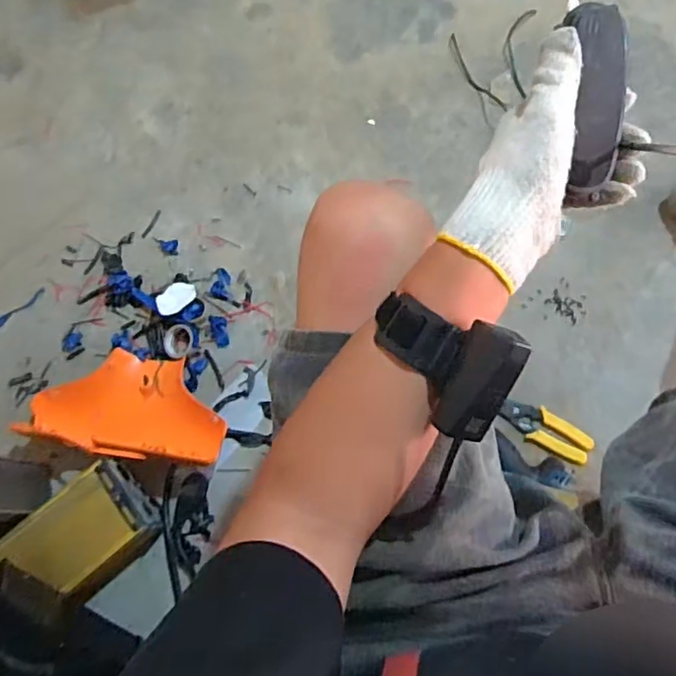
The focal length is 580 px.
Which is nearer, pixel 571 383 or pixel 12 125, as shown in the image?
pixel 571 383

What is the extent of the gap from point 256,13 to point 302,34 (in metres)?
0.108

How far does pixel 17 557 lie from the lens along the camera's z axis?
786 millimetres

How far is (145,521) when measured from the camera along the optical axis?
834 mm

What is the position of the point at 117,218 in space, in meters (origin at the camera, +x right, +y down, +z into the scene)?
(-0.386, -0.215, 1.012)

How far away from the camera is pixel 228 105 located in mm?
1034

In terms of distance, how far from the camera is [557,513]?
49.9cm

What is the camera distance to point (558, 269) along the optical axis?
0.918 m

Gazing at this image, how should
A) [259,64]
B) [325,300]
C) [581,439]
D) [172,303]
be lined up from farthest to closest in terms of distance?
[259,64]
[172,303]
[581,439]
[325,300]

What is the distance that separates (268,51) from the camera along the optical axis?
1055 millimetres

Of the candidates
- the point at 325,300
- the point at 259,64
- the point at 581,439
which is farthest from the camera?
the point at 259,64

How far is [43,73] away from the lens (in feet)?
3.559

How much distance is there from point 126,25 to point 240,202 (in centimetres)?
48.3

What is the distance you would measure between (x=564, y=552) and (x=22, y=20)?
4.439 feet

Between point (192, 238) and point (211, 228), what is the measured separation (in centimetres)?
3.7

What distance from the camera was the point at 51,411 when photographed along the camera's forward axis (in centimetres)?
87.5

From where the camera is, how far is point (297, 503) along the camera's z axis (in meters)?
0.351

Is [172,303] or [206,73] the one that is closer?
[172,303]

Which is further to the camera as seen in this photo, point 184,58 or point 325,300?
point 184,58

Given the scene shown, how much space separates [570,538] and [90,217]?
898 millimetres

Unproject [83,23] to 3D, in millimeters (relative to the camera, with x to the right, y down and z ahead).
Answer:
(-520, -646, 1123)

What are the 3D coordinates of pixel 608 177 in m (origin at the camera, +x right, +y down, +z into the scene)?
(0.188, -0.111, 0.378)

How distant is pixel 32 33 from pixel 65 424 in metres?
0.822
